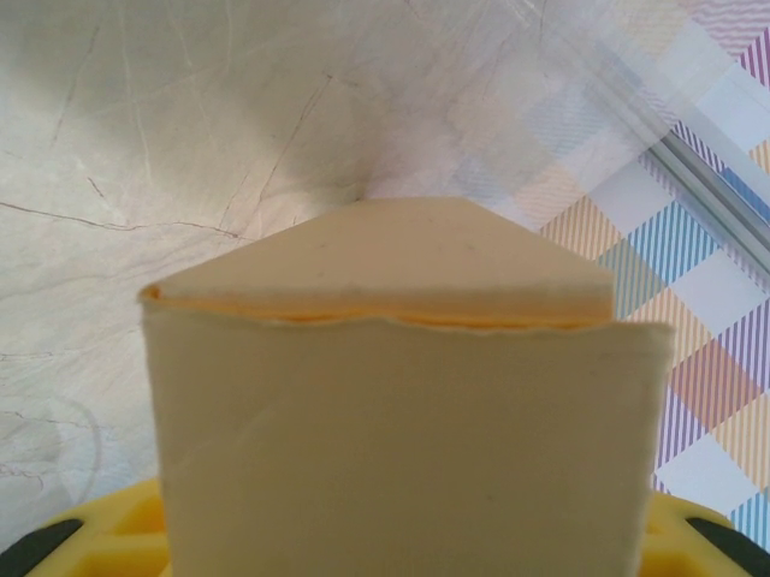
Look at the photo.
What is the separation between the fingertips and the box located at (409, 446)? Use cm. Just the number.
5.0
